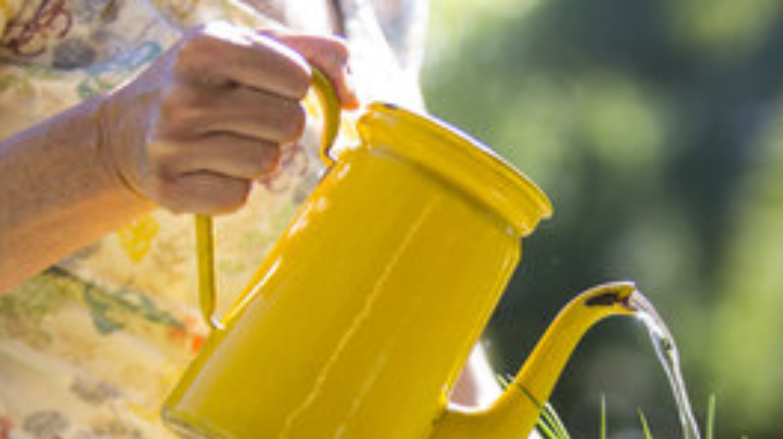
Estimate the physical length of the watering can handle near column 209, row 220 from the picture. approx. 0.13 metres
